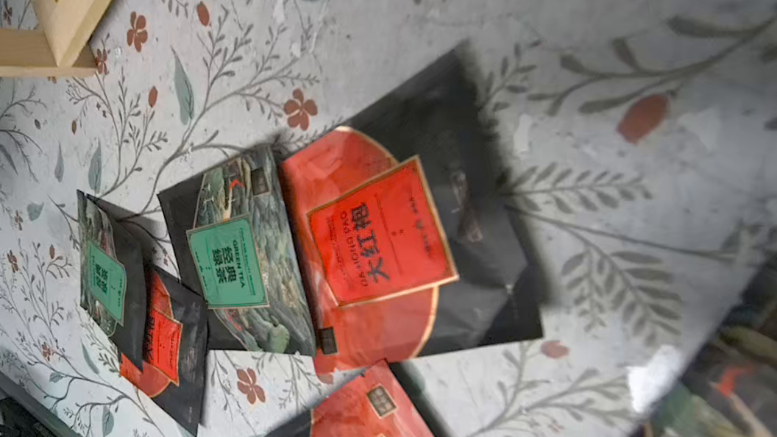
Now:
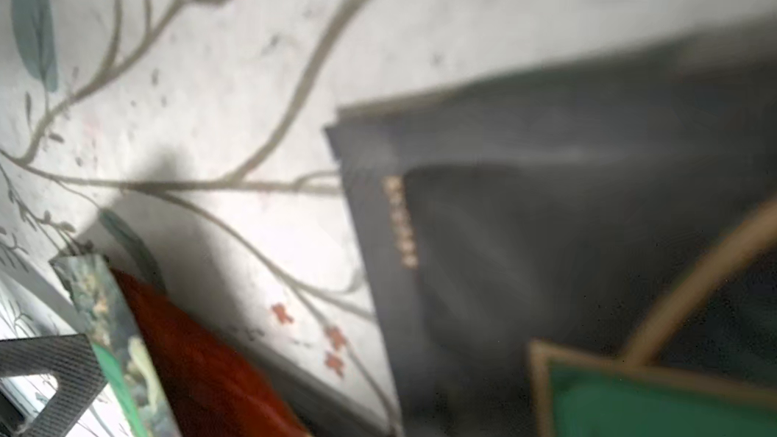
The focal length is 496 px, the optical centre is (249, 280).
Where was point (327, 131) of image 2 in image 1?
[159, 196]
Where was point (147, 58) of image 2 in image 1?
[125, 182]
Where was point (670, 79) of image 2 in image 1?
[192, 183]
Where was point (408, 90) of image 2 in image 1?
[169, 187]
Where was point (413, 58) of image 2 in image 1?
[169, 181]
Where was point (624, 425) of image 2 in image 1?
[199, 244]
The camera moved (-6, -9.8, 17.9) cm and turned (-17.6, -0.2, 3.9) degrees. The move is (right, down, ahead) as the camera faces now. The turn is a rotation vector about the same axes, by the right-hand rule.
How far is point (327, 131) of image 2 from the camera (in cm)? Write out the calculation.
In image 1: (159, 196)
Lens distortion: small, but non-square pixels can throw off triangulation
Estimated depth ≈ 5.5 cm
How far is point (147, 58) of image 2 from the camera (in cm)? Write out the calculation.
In image 1: (125, 182)
Lens distortion: small, but non-square pixels can throw off triangulation
Estimated depth ≈ 7.1 cm
